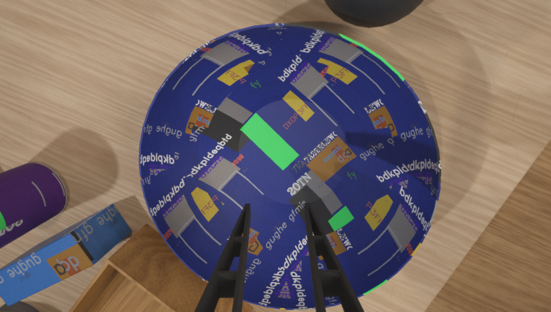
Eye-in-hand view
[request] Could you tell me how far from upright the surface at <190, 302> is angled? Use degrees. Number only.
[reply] 0
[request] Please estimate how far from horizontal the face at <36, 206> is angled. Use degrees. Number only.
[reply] 90
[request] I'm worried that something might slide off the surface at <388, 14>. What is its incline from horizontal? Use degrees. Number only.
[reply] 62
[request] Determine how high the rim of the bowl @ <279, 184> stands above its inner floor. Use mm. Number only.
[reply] 63
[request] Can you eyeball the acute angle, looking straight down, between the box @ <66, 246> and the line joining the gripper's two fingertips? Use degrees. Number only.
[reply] 29
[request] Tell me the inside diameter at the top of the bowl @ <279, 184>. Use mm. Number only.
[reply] 176
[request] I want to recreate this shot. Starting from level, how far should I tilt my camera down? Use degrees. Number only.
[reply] 71
